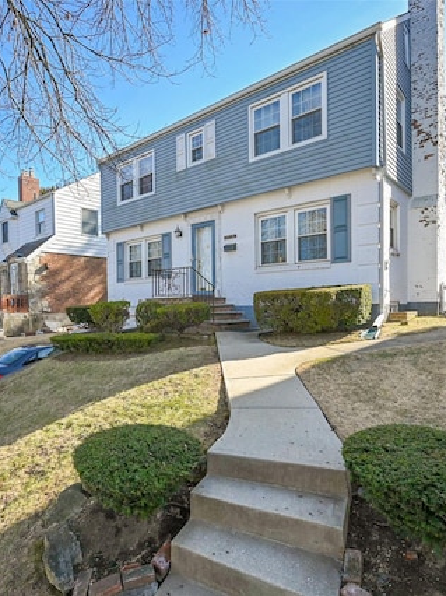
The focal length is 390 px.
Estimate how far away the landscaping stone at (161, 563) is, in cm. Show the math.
Edges: (163, 543), (161, 582)
True size ≈ 24.0 cm
Size in the image = √((163 − 161)² + (582 − 543)²) = 39 px
Depth = focal length × true size ÷ size in the image = 390 × 24.0 ÷ 39 = 240.0 cm
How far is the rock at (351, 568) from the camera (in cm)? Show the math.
Edges: (354, 548), (352, 583)
True size ≈ 18.6 cm
Size in the image = √((354 − 352)² + (583 − 548)²) = 35 px
Depth = focal length × true size ÷ size in the image = 390 × 18.6 ÷ 35 = 207.3 cm
